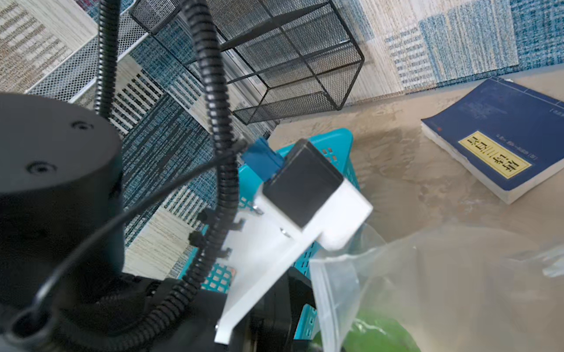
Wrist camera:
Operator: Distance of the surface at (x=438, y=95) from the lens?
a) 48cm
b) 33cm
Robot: a) 48cm
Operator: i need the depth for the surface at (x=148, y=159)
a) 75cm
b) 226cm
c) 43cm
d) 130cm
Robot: a) 75cm
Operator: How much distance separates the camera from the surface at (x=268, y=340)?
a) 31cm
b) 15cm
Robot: b) 15cm
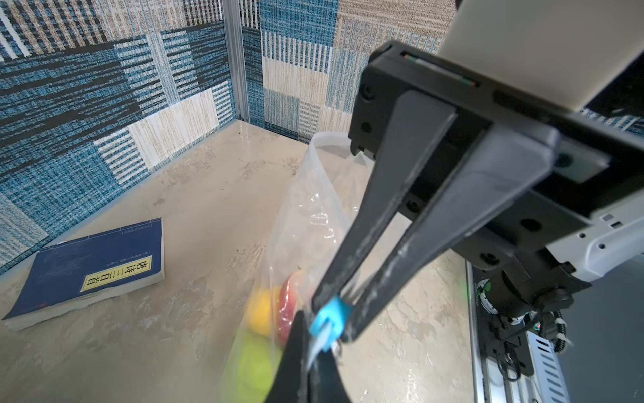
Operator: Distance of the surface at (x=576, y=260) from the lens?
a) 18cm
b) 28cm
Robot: b) 28cm
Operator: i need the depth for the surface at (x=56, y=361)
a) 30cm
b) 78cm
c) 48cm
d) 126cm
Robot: a) 30cm
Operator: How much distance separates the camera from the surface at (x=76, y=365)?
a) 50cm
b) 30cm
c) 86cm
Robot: b) 30cm
